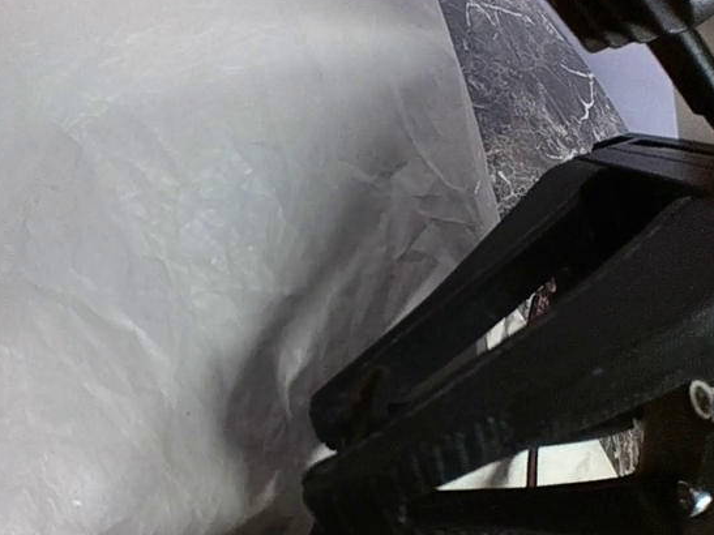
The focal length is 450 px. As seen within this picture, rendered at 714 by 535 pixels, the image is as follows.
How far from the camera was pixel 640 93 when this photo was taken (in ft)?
1.548

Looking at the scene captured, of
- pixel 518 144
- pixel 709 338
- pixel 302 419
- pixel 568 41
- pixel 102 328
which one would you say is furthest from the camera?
pixel 568 41

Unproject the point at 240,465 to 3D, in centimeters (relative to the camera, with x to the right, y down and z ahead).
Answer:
(-2.1, 3.5, 7.3)

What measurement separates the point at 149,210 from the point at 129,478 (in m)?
0.046

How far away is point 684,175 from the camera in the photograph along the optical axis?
0.193ft

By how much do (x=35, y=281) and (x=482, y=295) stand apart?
74mm

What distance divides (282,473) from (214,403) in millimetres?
20

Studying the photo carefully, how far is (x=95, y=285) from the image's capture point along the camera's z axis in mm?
65

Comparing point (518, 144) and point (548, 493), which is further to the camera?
point (518, 144)

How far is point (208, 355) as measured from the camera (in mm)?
74

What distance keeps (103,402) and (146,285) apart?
0.83 inches

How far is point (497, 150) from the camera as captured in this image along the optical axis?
0.741 ft

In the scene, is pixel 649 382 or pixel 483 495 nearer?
pixel 649 382

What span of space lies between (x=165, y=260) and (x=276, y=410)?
0.114 ft

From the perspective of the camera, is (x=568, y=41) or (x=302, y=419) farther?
(x=568, y=41)

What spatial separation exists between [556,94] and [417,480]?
0.354 metres

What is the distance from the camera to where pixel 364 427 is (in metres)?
0.067

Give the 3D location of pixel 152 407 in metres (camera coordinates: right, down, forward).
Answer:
(-0.033, 0.023, 0.065)

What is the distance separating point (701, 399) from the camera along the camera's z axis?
50 mm

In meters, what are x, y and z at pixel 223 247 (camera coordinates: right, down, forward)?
(-0.024, -0.004, 0.080)

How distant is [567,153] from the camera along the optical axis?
0.938 ft

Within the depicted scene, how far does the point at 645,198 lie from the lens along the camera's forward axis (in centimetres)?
6.7

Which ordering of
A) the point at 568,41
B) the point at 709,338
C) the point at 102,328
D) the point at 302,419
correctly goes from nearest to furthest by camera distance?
the point at 709,338 → the point at 102,328 → the point at 302,419 → the point at 568,41
